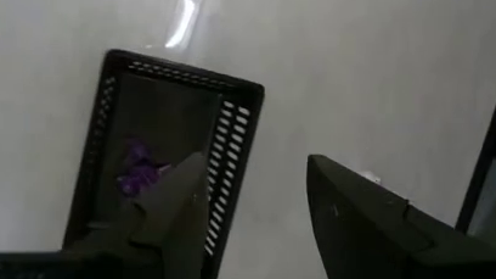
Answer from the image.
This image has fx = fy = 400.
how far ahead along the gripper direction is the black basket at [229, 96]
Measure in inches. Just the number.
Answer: 7.9
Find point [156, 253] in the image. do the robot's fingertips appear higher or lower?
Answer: higher
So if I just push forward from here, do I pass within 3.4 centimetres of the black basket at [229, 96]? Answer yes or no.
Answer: no
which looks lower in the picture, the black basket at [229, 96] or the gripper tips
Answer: the gripper tips
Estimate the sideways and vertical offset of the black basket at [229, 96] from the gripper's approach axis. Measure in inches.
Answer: left 0.3; down 1.9
